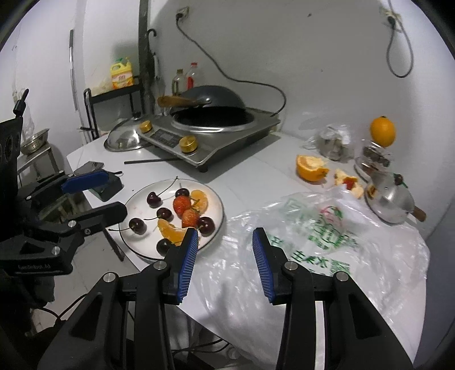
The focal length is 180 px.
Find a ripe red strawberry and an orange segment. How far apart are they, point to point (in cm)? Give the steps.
Ripe red strawberry: pixel (182, 203), depth ≈ 29.6 cm
Orange segment: pixel (201, 202), depth ≈ 31.5 cm
Difference across the image ≈ 3.1 cm
Depth difference = 31.5 - 29.6 = 1.9 cm
Straight-line distance = √(difference across the image² + depth difference²) = √(3.1² + 1.9²) = 3.6 cm
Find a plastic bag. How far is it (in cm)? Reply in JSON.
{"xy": [327, 231], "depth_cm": 28.7}
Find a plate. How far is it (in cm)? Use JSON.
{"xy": [142, 246], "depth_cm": 24.9}
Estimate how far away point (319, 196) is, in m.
0.267
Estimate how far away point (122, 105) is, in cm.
102.1
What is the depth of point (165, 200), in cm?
33.9
